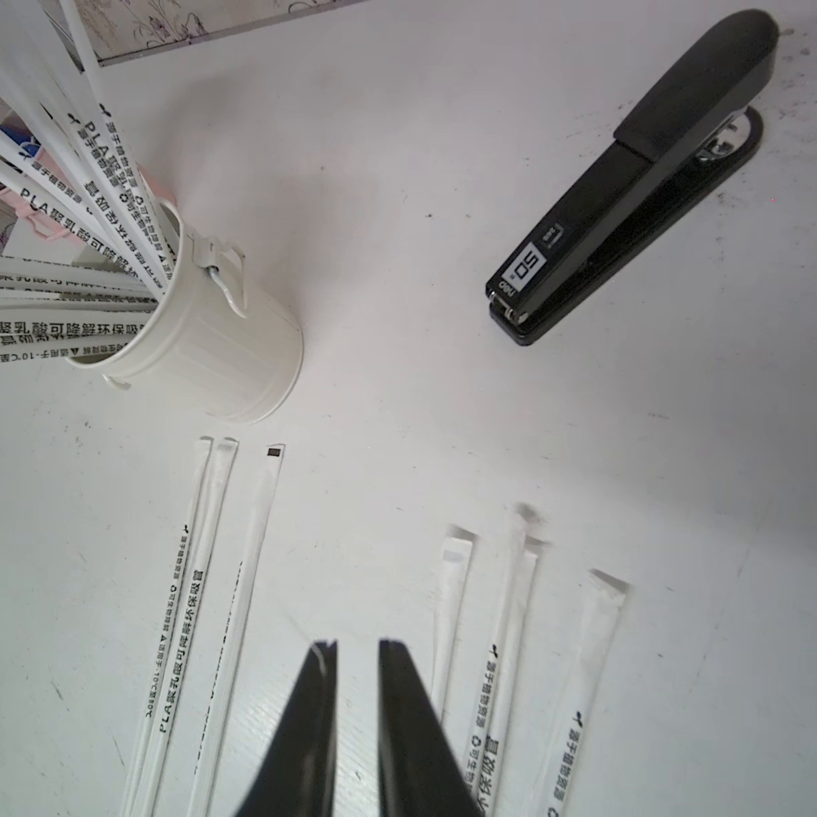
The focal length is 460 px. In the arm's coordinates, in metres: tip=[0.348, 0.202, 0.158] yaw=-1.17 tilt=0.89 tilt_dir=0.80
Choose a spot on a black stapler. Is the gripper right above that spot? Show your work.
Black stapler: at (690, 134)
Going straight down, the gripper lands at: (485, 616)
Gap right in the picture ≈ 0.112 m
Gap up in the picture ≈ 0.184 m
Picture right, in the arm's axes = (cos(yaw), sin(yaw)) = (cos(-1.17), sin(-1.17)) = (0.390, -0.921)
Picture up, in the arm's axes = (-sin(yaw), cos(yaw)) = (0.921, 0.390)
Move = gap right · picture right + gap up · picture up = 0.112 · (0.390, -0.921) + 0.184 · (0.921, 0.390) = (0.213, -0.031) m
Target = tip + move = (0.348, 0.202) + (0.213, -0.031) = (0.561, 0.171) m
Distance to move = √(0.213² + (-0.031)²) = 0.215 m
Lined up (within 0.02 m)? 0.215 ≥ 0.02, so no
